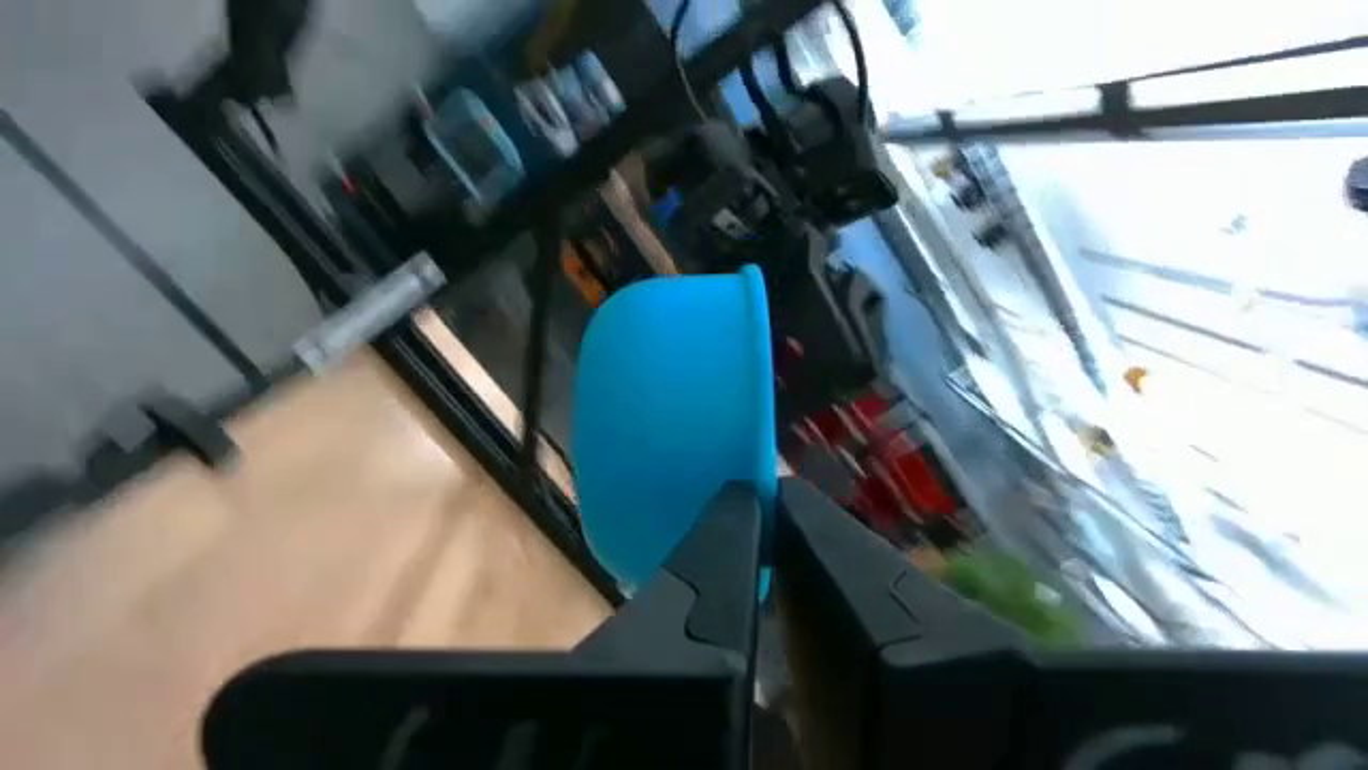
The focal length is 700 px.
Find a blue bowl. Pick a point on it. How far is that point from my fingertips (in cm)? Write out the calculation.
Where the fingertips would meet: pixel (753, 508), depth ~ 10.9 cm
Blue bowl: pixel (672, 413), depth ~ 10.9 cm
Forward = object depth - fingertip depth = 10.9 - 10.9 = 0.0 cm
Right of the fingertips ~ -1.3 cm
Down from the fingertips ~ -1.5 cm
Distance = sqrt(forward**2 + right**2 + down**2) = sqrt(0.0**2 + (-1.3)**2 + (-1.5)**2) = 2.0 cm
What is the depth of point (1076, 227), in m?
4.238
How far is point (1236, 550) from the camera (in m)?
4.493
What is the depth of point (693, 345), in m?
0.113
